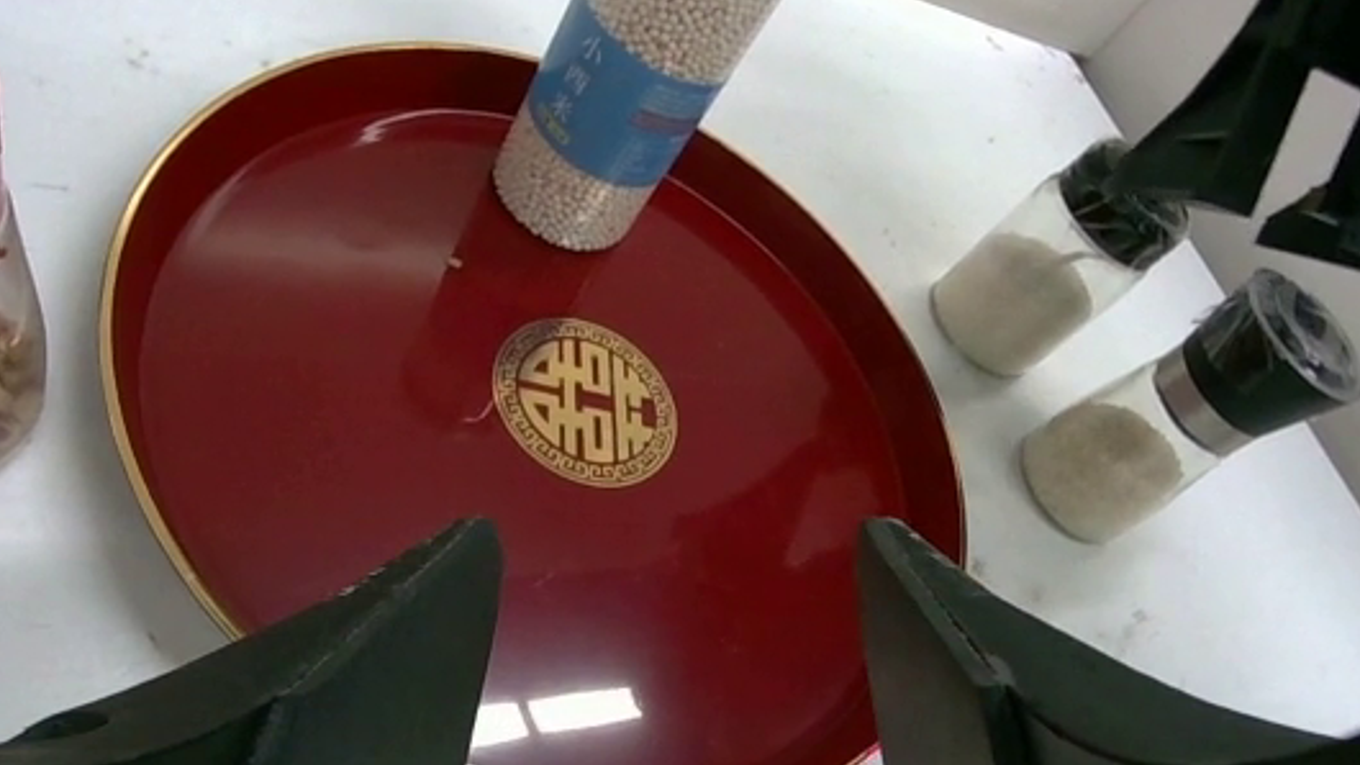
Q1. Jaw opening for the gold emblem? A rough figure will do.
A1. 69 millimeters

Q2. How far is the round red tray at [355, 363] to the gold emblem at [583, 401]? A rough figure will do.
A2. 78 millimeters

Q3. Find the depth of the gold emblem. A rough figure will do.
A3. 353 millimeters

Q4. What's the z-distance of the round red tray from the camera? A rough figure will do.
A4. 315 millimeters

